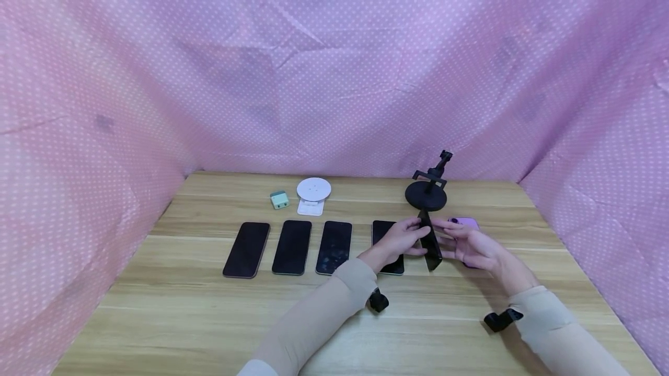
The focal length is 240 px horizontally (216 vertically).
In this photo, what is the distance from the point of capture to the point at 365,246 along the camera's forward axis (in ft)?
1.885

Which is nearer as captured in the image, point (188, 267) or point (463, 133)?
point (188, 267)

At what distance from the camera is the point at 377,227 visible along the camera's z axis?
0.605m

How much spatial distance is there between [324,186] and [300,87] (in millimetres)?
287

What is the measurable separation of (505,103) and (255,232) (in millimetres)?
650

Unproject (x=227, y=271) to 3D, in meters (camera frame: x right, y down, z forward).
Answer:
(-0.232, 0.193, 0.511)

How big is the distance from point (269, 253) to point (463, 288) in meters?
0.423

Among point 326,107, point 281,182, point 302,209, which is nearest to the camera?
point 326,107

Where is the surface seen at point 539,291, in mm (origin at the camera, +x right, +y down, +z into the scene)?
(327, 186, 393)

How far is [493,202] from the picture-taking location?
67.4 cm

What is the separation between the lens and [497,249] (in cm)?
45.0

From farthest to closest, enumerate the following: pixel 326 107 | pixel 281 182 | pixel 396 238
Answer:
pixel 281 182 > pixel 326 107 > pixel 396 238

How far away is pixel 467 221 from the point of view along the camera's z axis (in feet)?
2.016

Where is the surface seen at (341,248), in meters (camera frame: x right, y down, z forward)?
(0.008, 0.152, 0.557)

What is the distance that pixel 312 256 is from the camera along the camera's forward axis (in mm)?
543

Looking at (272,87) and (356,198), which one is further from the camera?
(356,198)

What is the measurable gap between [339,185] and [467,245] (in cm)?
37.3

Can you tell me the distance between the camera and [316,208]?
2.112 feet

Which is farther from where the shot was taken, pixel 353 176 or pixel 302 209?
pixel 353 176

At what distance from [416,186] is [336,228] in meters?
0.264

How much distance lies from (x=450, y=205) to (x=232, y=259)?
575 mm

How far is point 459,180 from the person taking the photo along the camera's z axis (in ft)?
2.435

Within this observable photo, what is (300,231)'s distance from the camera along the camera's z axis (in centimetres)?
58.4
